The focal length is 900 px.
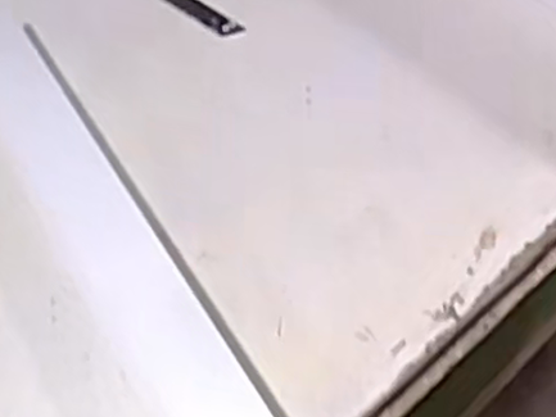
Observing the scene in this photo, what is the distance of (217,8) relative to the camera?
25.94 inches

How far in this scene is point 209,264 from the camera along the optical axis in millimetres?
532

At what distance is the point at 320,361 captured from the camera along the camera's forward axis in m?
0.489

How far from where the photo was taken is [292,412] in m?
0.470

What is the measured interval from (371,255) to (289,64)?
0.160 meters

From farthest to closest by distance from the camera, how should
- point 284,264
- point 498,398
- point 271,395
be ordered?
point 498,398
point 284,264
point 271,395

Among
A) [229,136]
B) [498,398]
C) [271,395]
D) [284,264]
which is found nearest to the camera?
[271,395]

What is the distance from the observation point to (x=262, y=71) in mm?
616

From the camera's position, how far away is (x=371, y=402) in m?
0.475

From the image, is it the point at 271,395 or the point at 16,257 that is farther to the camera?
the point at 16,257

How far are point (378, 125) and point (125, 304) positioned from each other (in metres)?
0.203

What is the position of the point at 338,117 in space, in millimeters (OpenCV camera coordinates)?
(40, -60, 594)

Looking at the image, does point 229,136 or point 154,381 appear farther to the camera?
point 229,136

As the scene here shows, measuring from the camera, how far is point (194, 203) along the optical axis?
1.853 feet

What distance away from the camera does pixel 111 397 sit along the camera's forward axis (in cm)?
48.7

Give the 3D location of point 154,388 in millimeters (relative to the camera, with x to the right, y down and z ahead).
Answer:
(-66, 96, 483)

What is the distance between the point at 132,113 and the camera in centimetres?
61.4

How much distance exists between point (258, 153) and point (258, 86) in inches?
2.13

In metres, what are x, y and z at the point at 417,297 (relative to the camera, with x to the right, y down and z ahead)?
(0.080, 0.050, 0.508)

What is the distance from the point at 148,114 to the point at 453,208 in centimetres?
21.6

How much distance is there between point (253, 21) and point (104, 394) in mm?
292

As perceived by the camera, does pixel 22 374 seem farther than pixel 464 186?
No

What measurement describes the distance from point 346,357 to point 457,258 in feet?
0.302
